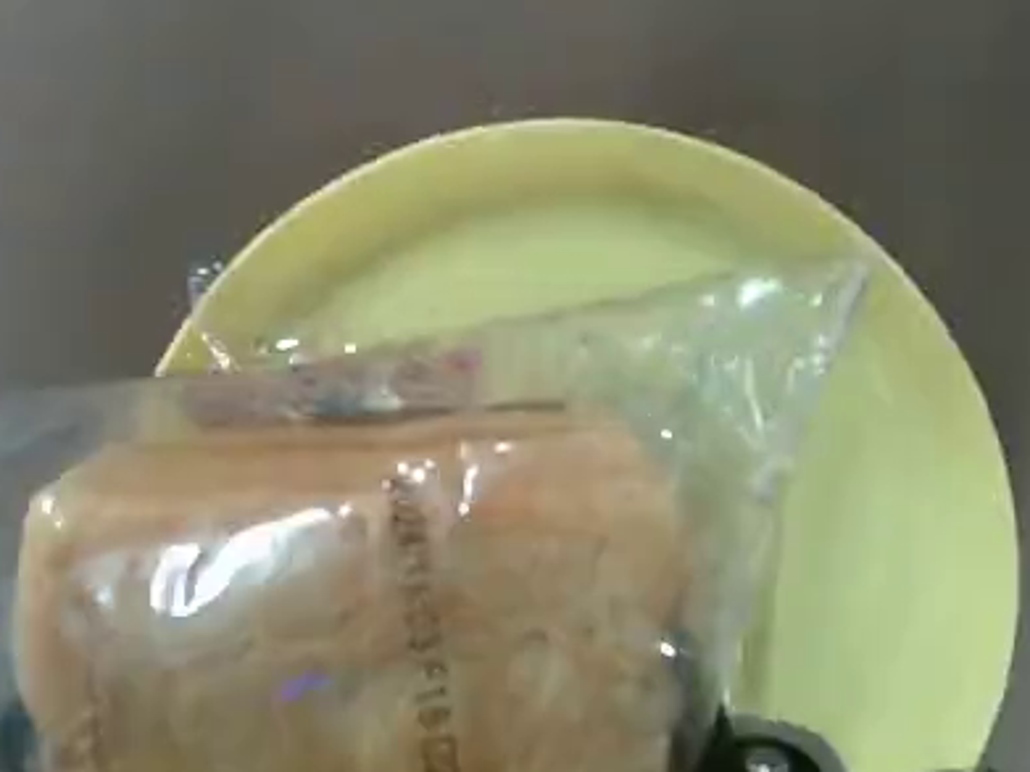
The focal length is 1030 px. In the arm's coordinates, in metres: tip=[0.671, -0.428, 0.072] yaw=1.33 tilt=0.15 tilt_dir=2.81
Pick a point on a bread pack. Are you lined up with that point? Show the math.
Bread pack: pixel (359, 623)
Where the gripper would land: (390, 635)
Error right in the image ~ -0.001 m
Error up in the image ~ 0.013 m
Image right, in the arm's axes = (cos(yaw), sin(yaw)) = (cos(1.33), sin(1.33)) = (0.238, 0.971)
Image up, in the arm's axes = (-sin(yaw), cos(yaw)) = (-0.971, 0.238)
Move = error right * image right + error up * image up = -0.001 * (0.238, 0.971) + 0.013 * (-0.971, 0.238) = (-0.013, 0.002) m
New position = tip + move = (0.671, -0.428) + (-0.013, 0.002) = (0.658, -0.426) m
Length of the move = sqrt((-0.013)**2 + 0.002**2) = 0.013 m
Lined up (within 0.02 m)? 0.013 < 0.02, so yes
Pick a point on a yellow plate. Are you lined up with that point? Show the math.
Yellow plate: pixel (860, 525)
Where the gripper would land: (390, 635)
Error right in the image ~ 0.099 m
Error up in the image ~ 0.003 m
Image right, in the arm's axes = (cos(yaw), sin(yaw)) = (cos(1.33), sin(1.33)) = (0.238, 0.971)
Image up, in the arm's axes = (-sin(yaw), cos(yaw)) = (-0.971, 0.238)
Move = error right * image right + error up * image up = 0.099 * (0.238, 0.971) + 0.003 * (-0.971, 0.238) = (0.021, 0.097) m
New position = tip + move = (0.671, -0.428) + (0.021, 0.097) = (0.692, -0.331) m
Length of the move = sqrt(0.021**2 + 0.097**2) = 0.099 m
Lined up (within 0.02 m)? 0.099 >= 0.02, so no
